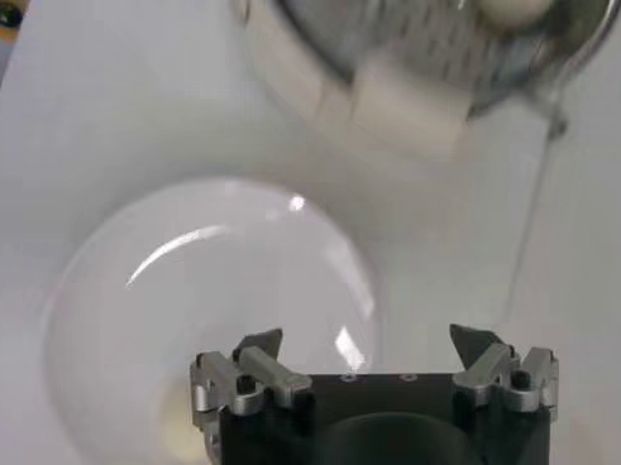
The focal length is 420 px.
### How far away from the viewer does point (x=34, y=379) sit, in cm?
approximately 38.9 centimeters

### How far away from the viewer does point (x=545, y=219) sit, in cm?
approximately 54.4 centimeters

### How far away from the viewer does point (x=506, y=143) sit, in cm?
approximately 52.4 centimeters

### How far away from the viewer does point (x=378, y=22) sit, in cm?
approximately 31.7 centimeters

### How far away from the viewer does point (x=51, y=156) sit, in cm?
approximately 38.8 centimeters

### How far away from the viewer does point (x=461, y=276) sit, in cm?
approximately 51.1 centimeters

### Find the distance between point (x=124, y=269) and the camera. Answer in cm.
approximately 39.5 centimeters

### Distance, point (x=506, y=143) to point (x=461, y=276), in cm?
approximately 18.5 centimeters

